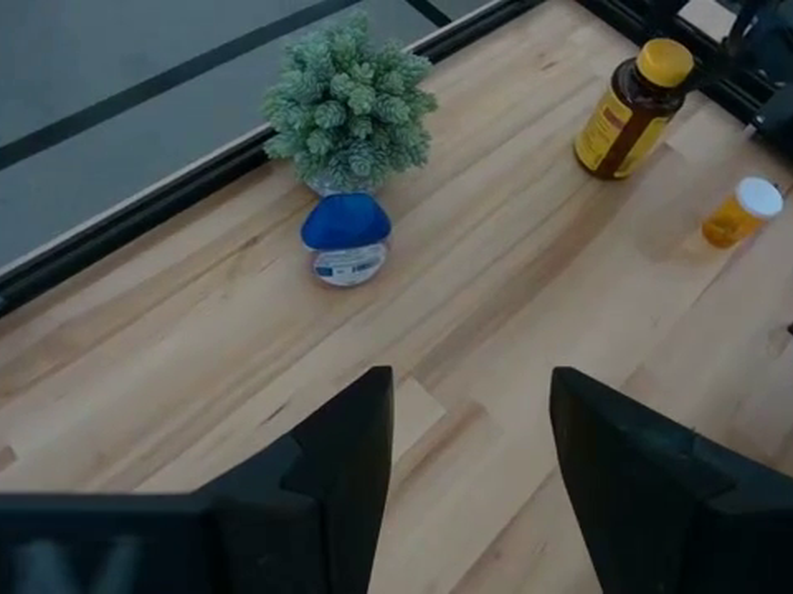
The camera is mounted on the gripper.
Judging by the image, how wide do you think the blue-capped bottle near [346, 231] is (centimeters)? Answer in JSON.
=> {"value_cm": 6.4}
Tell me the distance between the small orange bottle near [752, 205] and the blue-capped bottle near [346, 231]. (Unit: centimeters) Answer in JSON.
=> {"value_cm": 39.1}
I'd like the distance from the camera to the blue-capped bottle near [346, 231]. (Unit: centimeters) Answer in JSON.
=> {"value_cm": 40.4}
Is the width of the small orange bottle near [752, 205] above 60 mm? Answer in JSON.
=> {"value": false}
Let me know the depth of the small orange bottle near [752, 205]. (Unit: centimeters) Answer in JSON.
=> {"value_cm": 51.1}
